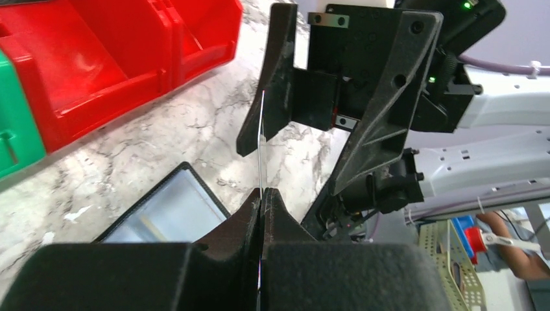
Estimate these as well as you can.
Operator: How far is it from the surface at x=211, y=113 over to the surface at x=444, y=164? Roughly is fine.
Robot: 34 centimetres
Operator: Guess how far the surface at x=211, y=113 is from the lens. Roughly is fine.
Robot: 34 centimetres
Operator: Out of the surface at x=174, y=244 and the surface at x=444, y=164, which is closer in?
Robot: the surface at x=174, y=244
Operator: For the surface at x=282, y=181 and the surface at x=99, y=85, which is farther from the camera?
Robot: the surface at x=282, y=181
